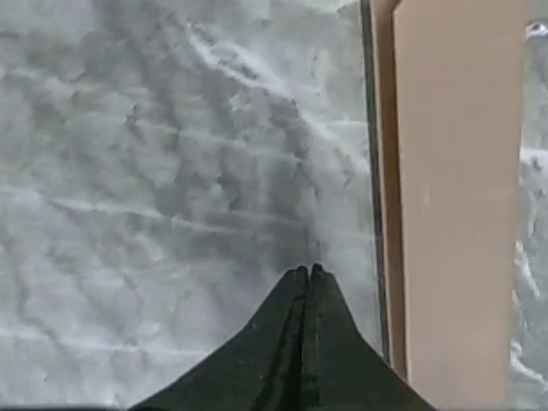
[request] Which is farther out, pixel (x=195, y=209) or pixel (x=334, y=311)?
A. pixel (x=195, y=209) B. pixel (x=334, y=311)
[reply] A.
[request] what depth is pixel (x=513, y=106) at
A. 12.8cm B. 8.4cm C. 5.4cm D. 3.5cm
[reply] A.
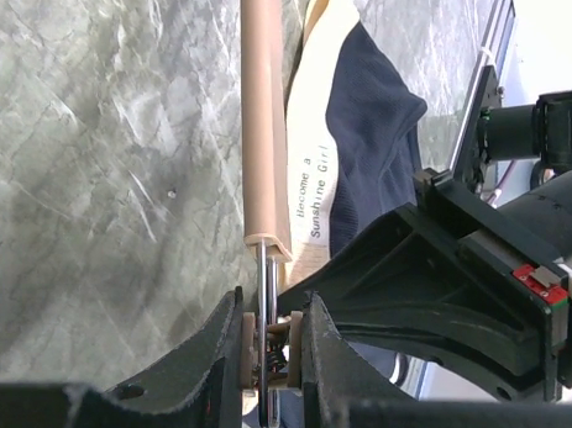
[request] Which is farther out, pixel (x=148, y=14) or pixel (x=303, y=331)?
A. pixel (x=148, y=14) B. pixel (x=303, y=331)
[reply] A.
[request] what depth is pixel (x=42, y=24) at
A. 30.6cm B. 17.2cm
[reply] B.
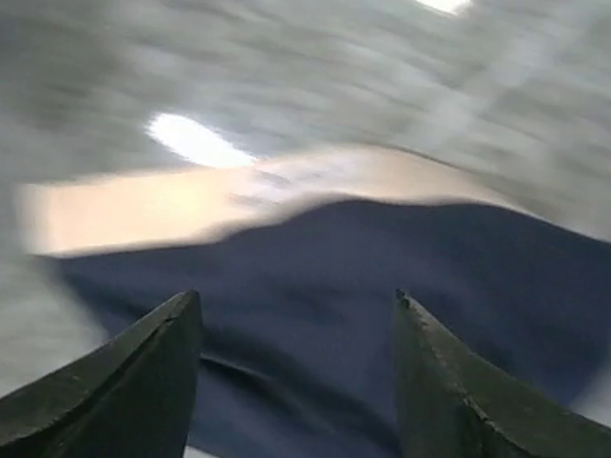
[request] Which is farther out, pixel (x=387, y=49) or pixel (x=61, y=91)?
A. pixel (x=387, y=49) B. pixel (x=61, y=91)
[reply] B.
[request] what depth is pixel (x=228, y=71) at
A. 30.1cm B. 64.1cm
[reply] A.
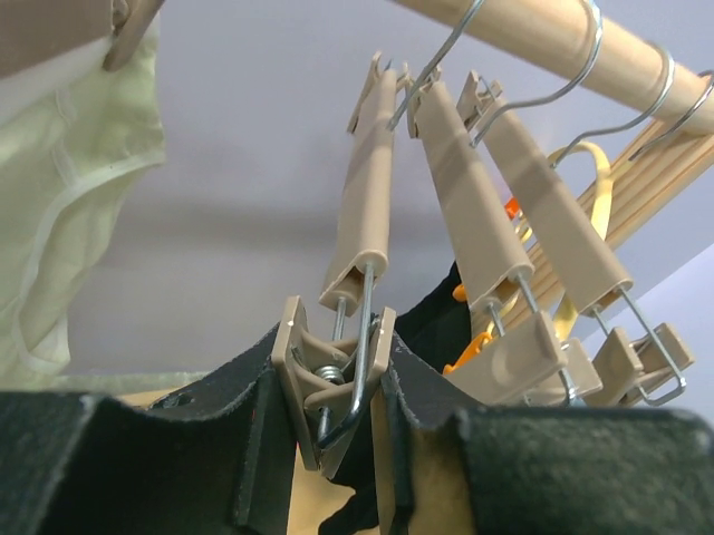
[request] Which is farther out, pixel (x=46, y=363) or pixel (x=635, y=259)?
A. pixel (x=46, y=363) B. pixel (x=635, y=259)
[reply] B.
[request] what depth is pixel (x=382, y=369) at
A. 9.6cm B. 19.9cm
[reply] A.
